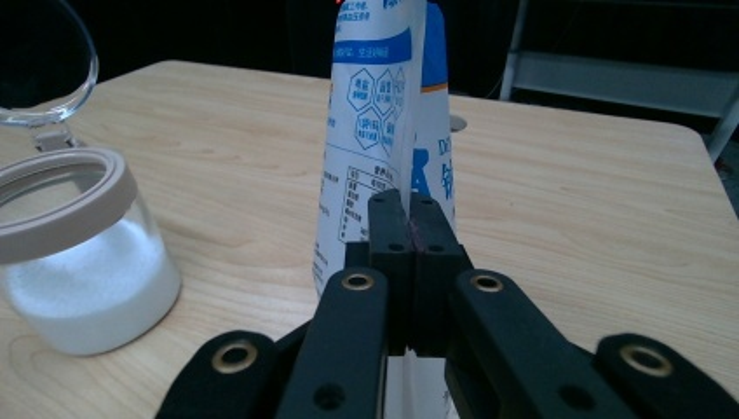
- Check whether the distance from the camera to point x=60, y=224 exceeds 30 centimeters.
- no
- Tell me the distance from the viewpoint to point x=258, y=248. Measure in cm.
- About 27.8 centimeters.
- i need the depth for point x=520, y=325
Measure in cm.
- I'd estimate 6.1 centimeters.
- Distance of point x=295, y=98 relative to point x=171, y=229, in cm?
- The distance is about 27.2 centimeters.
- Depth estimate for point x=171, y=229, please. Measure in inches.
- It's about 11.8 inches away.
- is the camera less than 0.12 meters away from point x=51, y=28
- no
